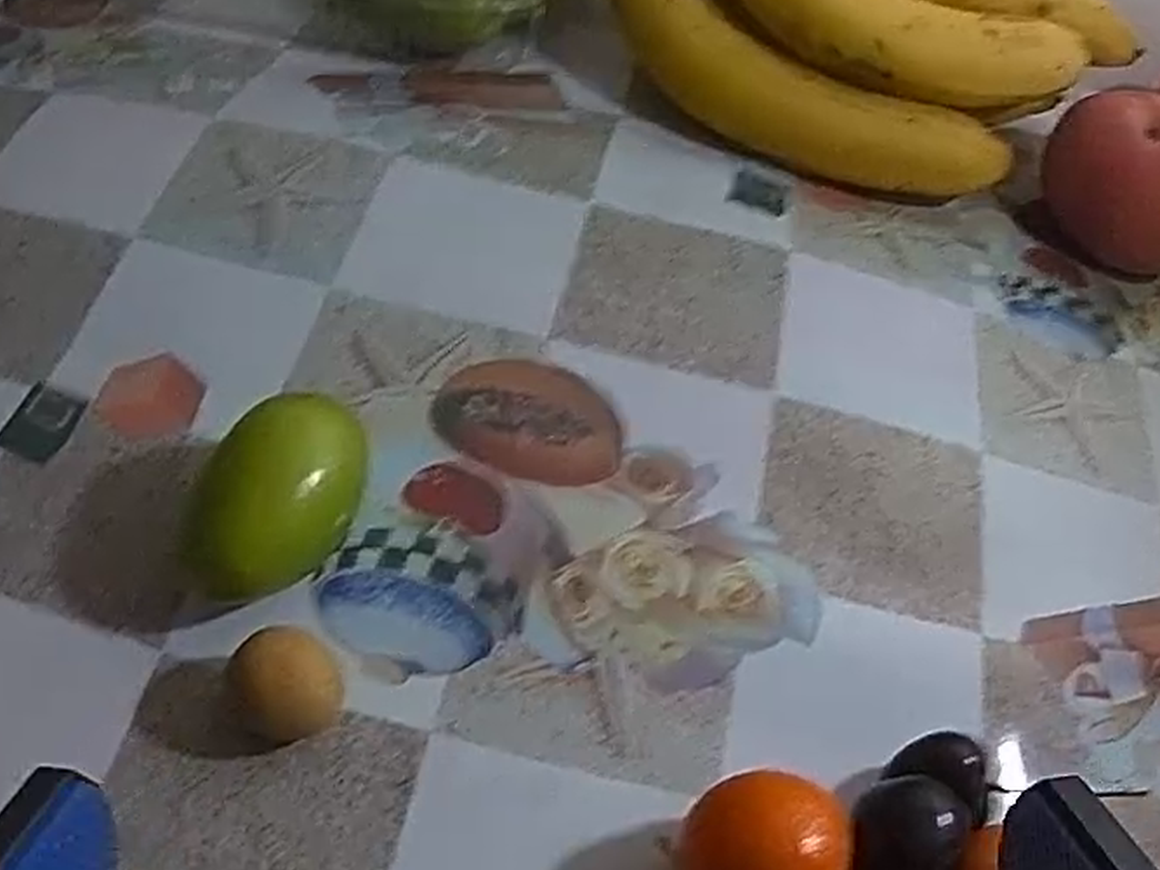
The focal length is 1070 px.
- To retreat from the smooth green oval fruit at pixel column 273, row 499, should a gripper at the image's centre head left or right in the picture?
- right
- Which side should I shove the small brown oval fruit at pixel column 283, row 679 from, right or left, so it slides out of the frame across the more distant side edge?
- left
